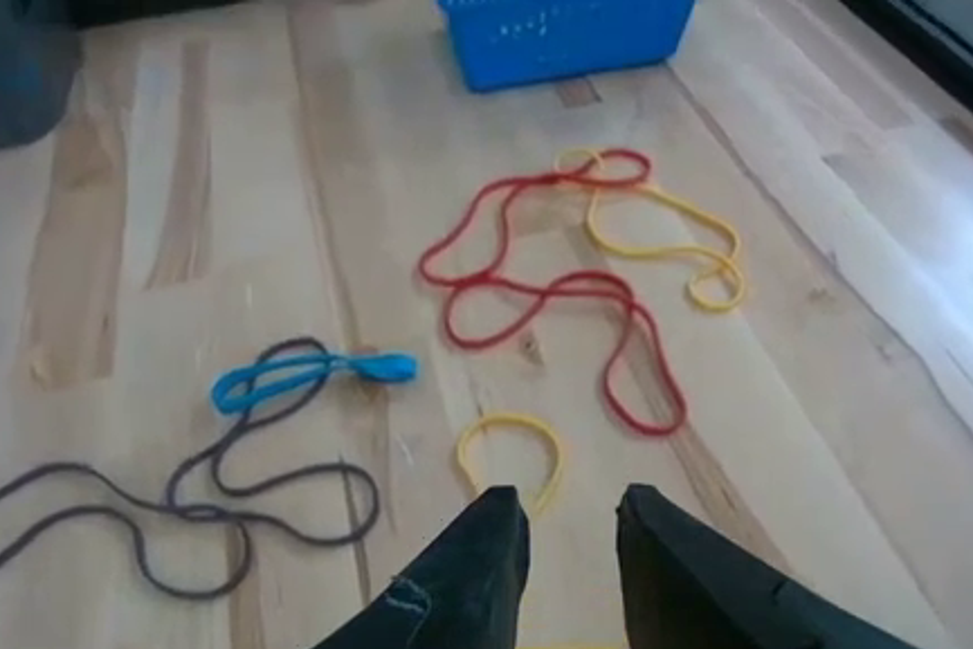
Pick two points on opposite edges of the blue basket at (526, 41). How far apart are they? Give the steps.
Real size ≈ 13.2 cm
Edge pixels: (452, 46), (677, 46)
Apparent size = 677 − 452 = 225 px
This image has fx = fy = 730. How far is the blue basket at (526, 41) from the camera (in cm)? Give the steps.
Depth = focal length × real size ÷ apparent size = 730 × 13.2 ÷ 225 = 42.8 cm
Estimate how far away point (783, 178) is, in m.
0.365
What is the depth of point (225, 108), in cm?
42.5
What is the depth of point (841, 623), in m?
0.066
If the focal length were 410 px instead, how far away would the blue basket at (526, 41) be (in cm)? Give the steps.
Depth = focal length × real size ÷ apparent size = 410 × 13.2 ÷ 225 = 24.1 cm
